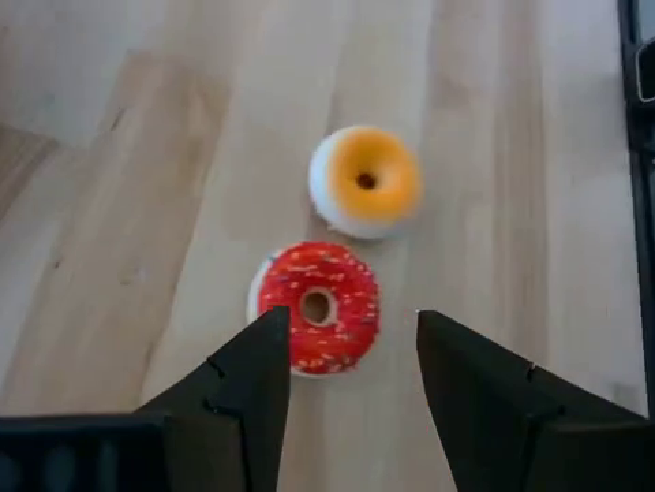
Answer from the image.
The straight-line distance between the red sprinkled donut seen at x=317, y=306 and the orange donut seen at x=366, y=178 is 59 millimetres.
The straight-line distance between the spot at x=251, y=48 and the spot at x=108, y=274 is 118 millimetres.
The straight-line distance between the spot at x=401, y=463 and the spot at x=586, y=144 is 219 millimetres.
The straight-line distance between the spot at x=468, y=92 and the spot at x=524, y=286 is 110 millimetres.
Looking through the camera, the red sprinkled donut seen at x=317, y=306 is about 169 millimetres away.
